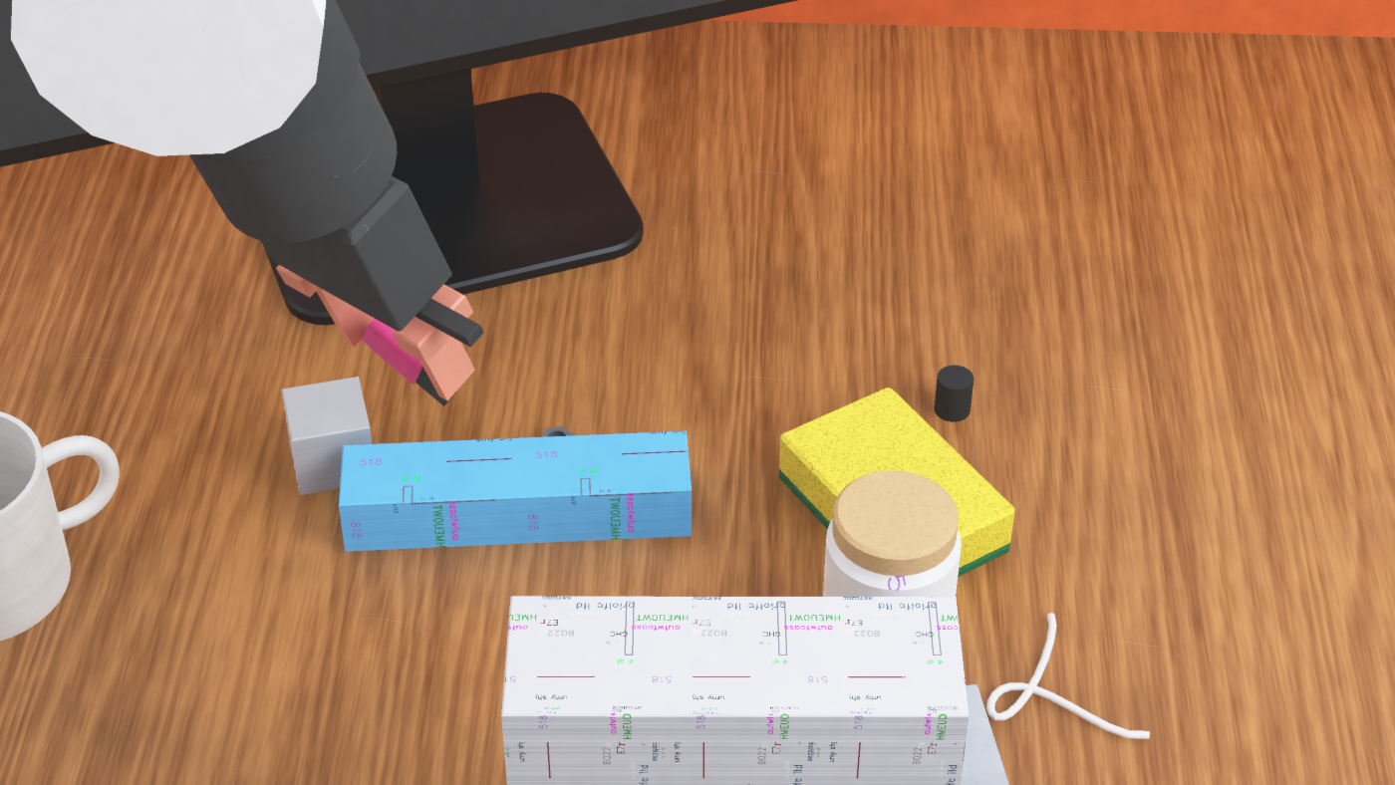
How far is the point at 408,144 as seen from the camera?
1433mm

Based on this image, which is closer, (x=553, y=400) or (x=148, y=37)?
(x=148, y=37)

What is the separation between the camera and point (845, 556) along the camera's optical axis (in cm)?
112.7

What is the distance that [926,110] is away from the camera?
1.543 meters

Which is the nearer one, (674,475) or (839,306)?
(674,475)

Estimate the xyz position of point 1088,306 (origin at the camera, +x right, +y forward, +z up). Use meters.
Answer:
(0.229, 1.400, 0.051)

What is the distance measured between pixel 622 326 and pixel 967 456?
22.0 cm

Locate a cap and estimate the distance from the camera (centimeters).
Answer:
(954, 392), 131.2 centimeters

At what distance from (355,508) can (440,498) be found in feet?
0.146

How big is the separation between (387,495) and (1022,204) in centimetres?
46.4

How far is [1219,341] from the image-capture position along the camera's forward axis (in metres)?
1.378

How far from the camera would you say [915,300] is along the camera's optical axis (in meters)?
1.404

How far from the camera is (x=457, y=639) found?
1.208m

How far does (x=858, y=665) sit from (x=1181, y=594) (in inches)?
14.39

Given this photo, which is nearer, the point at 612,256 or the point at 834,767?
the point at 834,767

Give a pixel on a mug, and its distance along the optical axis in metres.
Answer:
[39,521], 1.188 metres

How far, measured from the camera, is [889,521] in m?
1.125

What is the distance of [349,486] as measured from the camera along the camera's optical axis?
1238mm

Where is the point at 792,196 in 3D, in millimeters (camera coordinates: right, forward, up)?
(59, 1476, 121)
